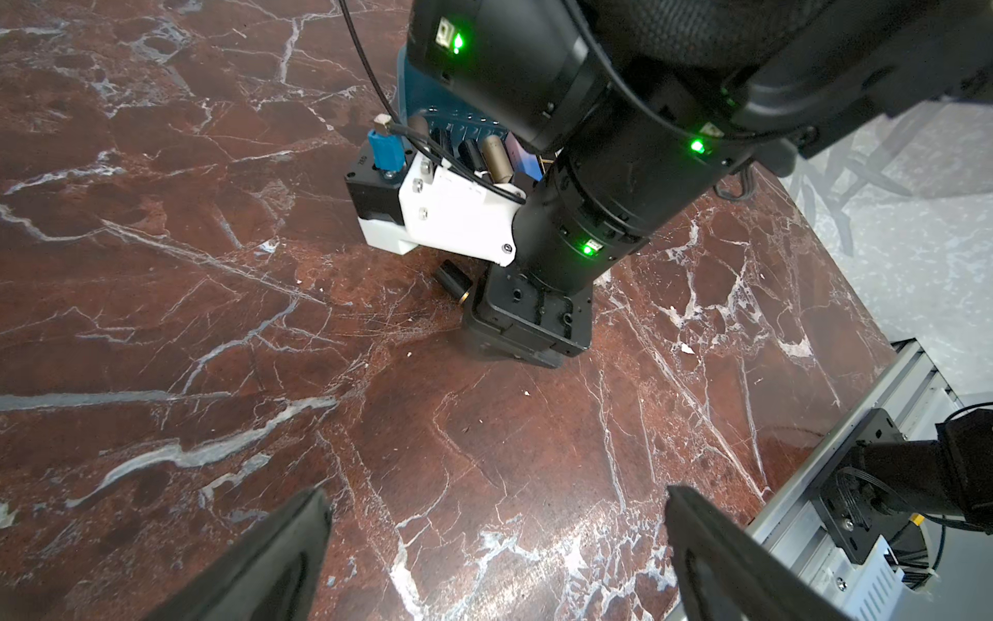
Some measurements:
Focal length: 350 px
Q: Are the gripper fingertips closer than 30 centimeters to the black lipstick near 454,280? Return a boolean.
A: True
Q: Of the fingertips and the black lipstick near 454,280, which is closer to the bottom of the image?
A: The fingertips
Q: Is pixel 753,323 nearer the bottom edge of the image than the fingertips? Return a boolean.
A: False
